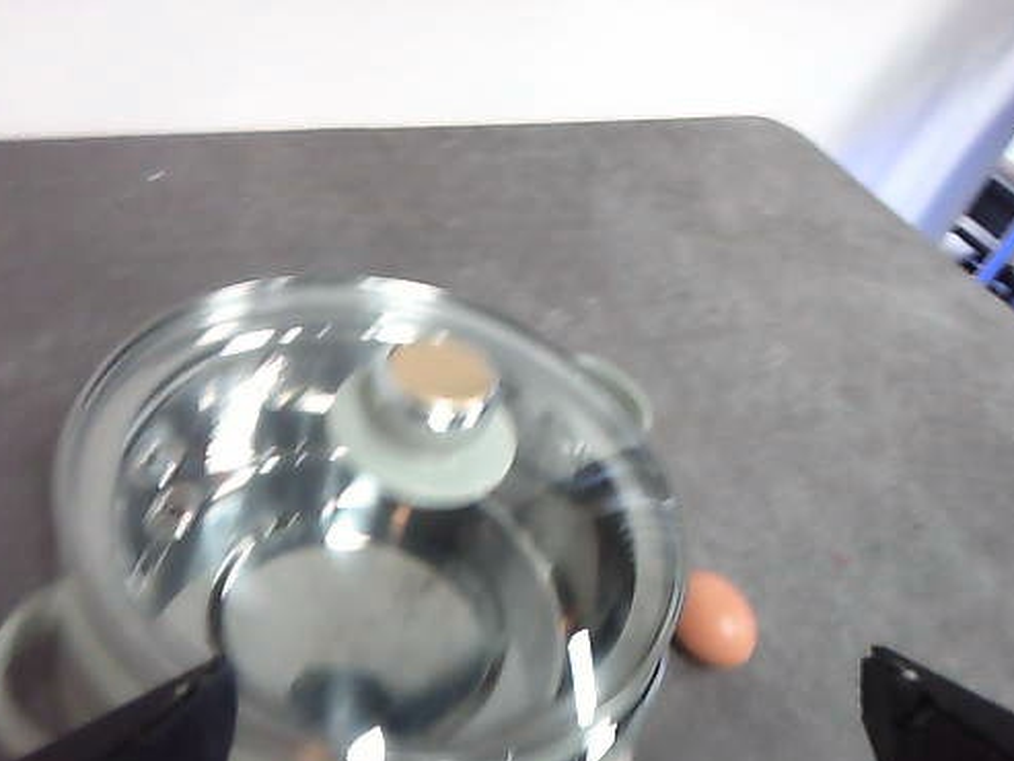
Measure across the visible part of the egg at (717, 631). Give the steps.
Physical size ≈ 4.6 cm
Edges: (709, 663), (730, 583)
Size in the image = √((730 − 709)² + (663 − 583)²) = 83 px
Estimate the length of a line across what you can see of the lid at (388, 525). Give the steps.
Physical size ≈ 23.8 cm
Edges: (60, 525), (675, 525)
Size in the image = 675 − 60 = 615 px
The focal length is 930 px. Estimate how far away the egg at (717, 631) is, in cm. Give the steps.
Depth = focal length × physical size ÷ size in the image = 930 × 4.6 ÷ 83 = 51.5 cm
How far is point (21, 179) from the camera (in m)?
0.633
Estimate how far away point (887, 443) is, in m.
0.731
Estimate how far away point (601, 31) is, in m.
0.894
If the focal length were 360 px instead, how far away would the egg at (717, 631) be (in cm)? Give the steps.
Depth = focal length × physical size ÷ size in the image = 360 × 4.6 ÷ 83 = 20.0 cm
